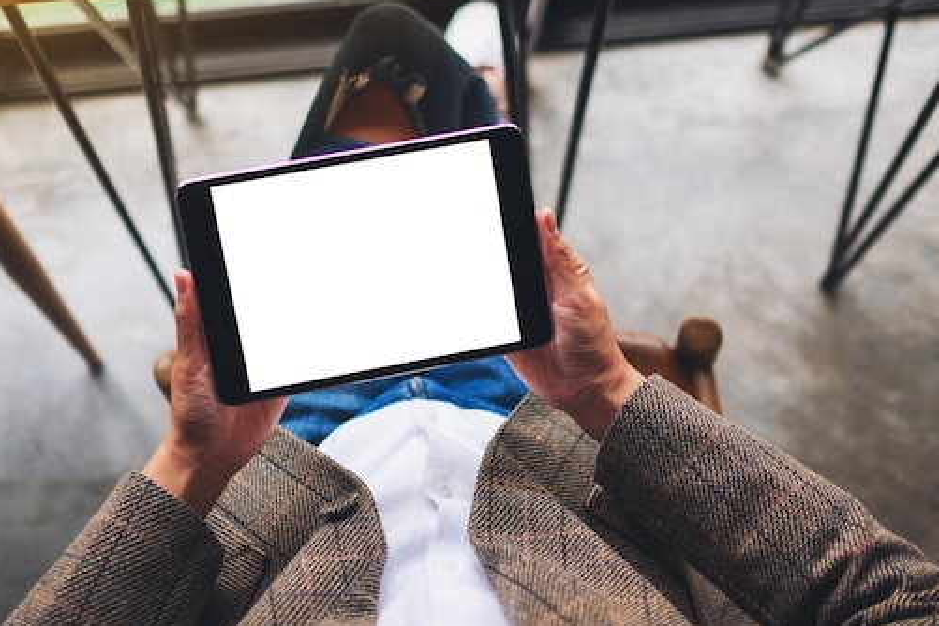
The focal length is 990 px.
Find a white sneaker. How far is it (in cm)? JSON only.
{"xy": [480, 45], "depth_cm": 114.0}
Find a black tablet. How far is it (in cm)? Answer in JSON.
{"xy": [366, 261], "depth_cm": 65.9}
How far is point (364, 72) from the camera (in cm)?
84.9
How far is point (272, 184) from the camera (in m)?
0.629
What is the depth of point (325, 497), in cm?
65.4
